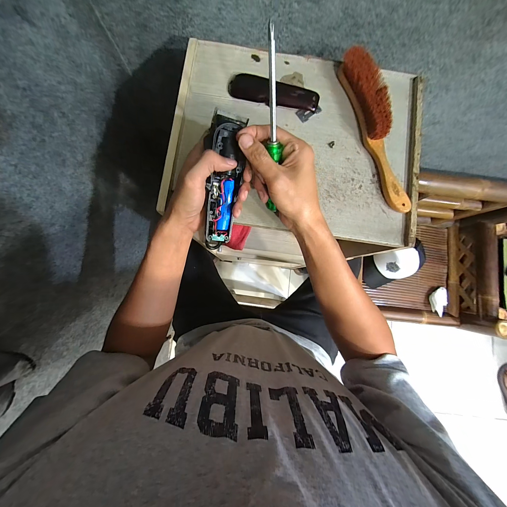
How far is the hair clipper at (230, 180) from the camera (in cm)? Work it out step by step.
Opposite edges: (217, 109), (212, 249)
Real size across the line of sight: about 18.7 cm
Size in pixels = sqrt((217 - 212)^2 + (249 - 109)^2) = 140 px
Focal length: about 220 px
Depth = focal length * real size / size in pixels = 220 * 18.7 / 140 = 29.4 cm
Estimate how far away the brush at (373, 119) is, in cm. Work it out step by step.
Opposite edges: (349, 48), (410, 209)
Real size across the line of sight: about 27.2 cm
Size in pixels = sqrt((410 - 349)^2 + (209 - 48)^2) = 172 px
Depth = focal length * real size / size in pixels = 220 * 27.2 / 172 = 34.8 cm
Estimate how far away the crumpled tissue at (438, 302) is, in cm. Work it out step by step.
Opposite edges: (439, 287), (440, 317)
Real size across the line of sight: about 12.8 cm
Size in pixels = sqrt((440 - 439)^2 + (317 - 287)^2) = 30 px
Depth = focal length * real size / size in pixels = 220 * 12.8 / 30 = 93.9 cm
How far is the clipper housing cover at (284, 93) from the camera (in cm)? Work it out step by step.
Opposite edges: (228, 83), (318, 103)
Real size across the line of sight: about 15.0 cm
Size in pixels = sqrt((318 - 228)^2 + (103 - 83)^2) = 92 px
Depth = focal length * real size / size in pixels = 220 * 15.0 / 92 = 35.9 cm
